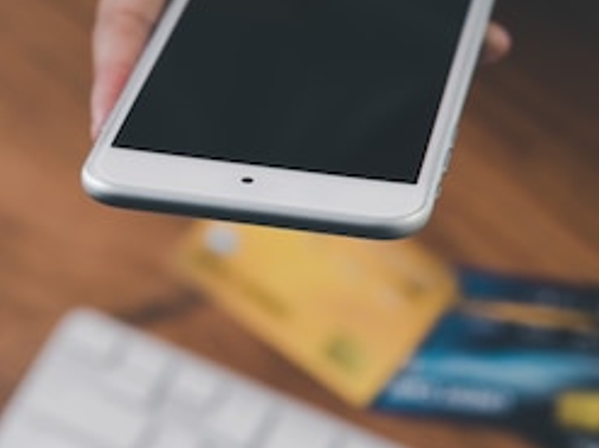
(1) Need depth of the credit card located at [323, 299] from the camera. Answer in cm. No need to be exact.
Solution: 65
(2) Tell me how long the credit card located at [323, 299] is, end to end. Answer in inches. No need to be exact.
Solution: 3
